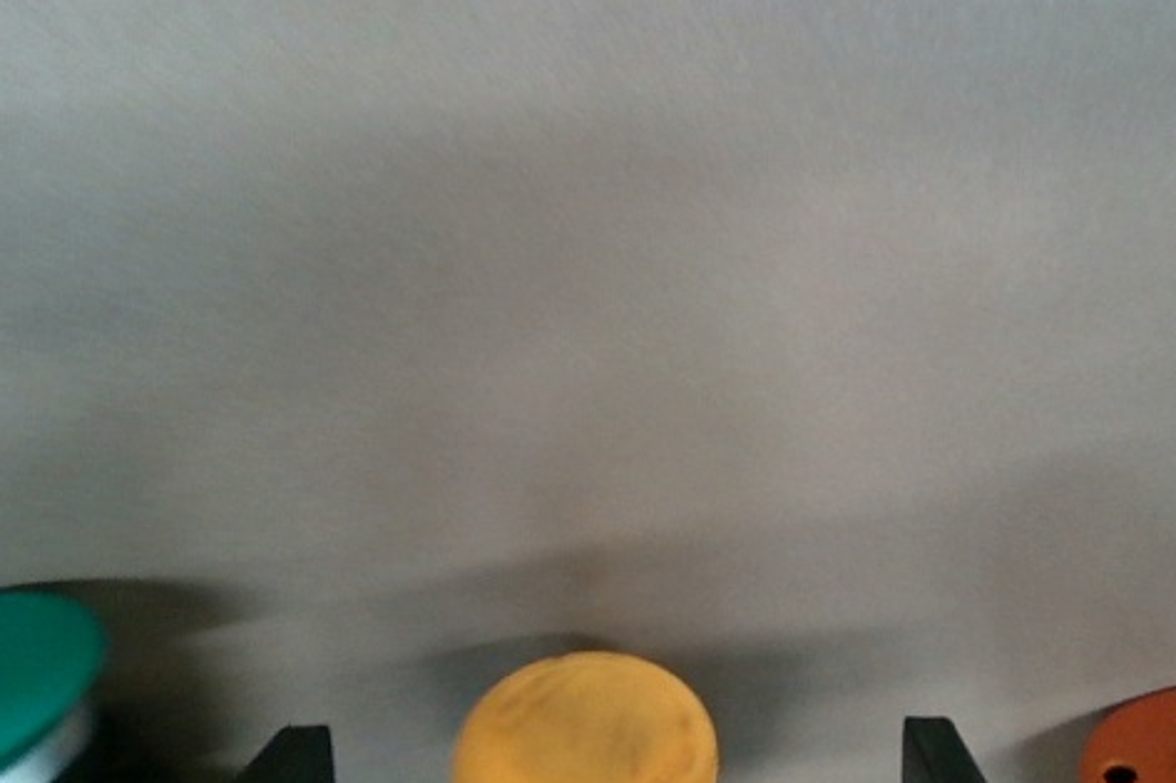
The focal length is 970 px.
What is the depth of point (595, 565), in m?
0.159
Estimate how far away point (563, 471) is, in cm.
15.2
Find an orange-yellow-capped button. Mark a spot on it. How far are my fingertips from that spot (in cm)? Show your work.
Where the fingertips would meet: at (623, 742), depth ≈ 16.4 cm
Orange-yellow-capped button: at (585, 766), depth ≈ 13.9 cm
Forward = object depth − fingertip depth = 13.9 − 16.4 = -2.5 cm
Right of the fingertips ≈ -0.4 cm
Down from the fingertips ≈ -0.6 cm
Distance = √(forward² + right² + down²) = √((-2.5)² + (-0.4)² + (-0.6)²) = 2.6 cm
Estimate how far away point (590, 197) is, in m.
0.137
